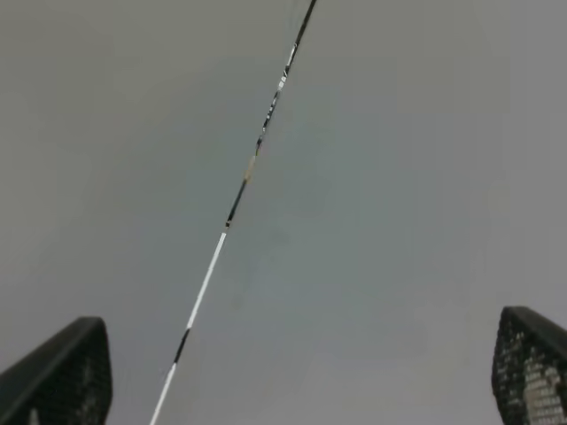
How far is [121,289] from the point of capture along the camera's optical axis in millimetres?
532

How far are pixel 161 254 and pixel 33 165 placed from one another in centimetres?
14.2

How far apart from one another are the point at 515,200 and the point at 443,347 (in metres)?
0.154

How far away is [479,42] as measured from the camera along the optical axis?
1.476 feet

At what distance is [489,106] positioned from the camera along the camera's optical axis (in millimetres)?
462

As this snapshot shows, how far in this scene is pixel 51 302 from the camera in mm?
541

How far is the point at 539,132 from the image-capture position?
46.6cm

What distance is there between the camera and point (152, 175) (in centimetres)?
49.7

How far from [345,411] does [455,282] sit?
16.8cm

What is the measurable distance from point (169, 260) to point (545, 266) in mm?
349

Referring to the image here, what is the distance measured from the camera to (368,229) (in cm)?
49.9

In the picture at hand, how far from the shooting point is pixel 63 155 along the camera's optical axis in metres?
0.495

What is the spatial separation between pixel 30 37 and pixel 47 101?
5.4cm

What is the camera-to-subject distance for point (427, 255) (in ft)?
1.644

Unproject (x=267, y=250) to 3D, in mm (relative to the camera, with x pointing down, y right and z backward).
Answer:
(35, -16, -510)

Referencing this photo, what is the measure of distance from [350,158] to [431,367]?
0.716ft

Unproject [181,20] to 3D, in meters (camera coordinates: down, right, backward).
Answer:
(-0.160, -0.086, -0.451)

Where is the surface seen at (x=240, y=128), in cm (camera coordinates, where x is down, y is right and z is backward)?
(-7.5, -4.0, -47.9)
